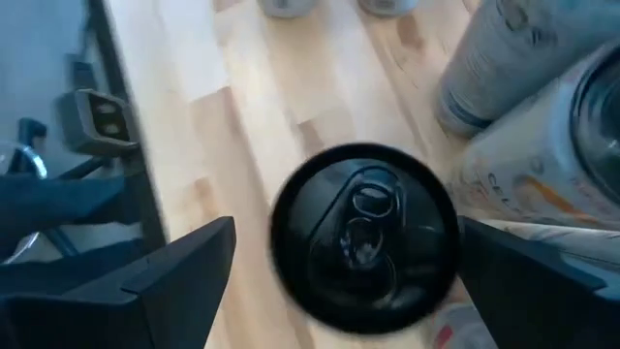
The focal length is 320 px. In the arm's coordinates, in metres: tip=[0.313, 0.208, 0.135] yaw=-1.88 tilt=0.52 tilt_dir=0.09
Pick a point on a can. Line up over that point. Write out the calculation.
Can: at (528, 38)
Spot straight below the gripper: (345, 227)
Error right in the picture ≈ 0.068 m
Error up in the picture ≈ 0.070 m
Picture right, in the arm's axes = (cos(yaw), sin(yaw)) = (cos(-1.88), sin(-1.88)) = (-0.304, -0.953)
Picture up, in the arm's axes = (-sin(yaw), cos(yaw)) = (0.953, -0.304)
Move = error right × picture right + error up × picture up = 0.068 × (-0.304, -0.953) + 0.070 × (0.953, -0.304) = (0.046, -0.086) m
Goal = tip + move = (0.313, 0.208) + (0.046, -0.086) = (0.359, 0.122) m
Distance to move = √(0.046² + (-0.086)²) = 0.098 m
Lined up before moving (within 0.02 m)? 0.098 ≥ 0.02, so no
